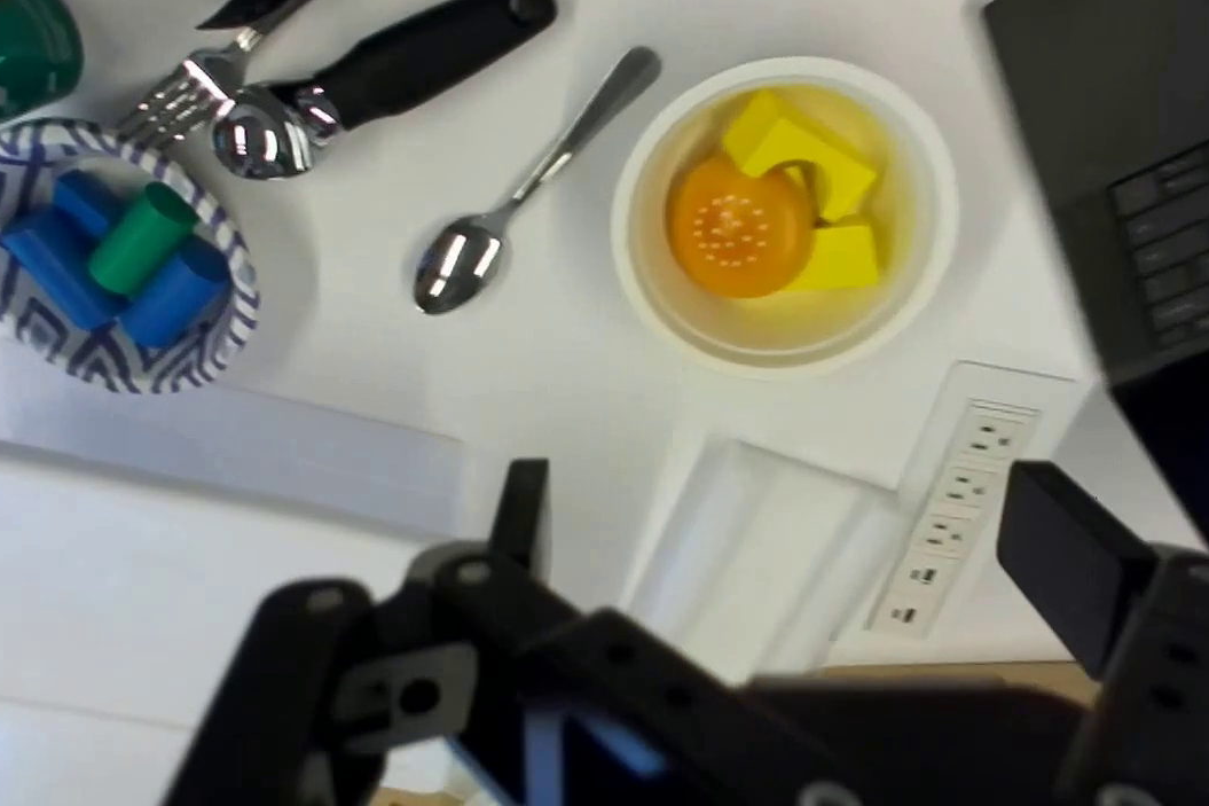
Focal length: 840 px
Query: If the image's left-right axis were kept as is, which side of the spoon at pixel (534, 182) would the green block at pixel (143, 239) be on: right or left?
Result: Left.
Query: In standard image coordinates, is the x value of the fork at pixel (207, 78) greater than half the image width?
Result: No.
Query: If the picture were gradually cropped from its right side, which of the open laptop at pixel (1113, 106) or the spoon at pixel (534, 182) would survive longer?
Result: The spoon.
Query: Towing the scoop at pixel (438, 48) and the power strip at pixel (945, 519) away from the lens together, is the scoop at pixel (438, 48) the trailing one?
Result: Yes.
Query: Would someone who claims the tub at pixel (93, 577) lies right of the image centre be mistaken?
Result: Yes.
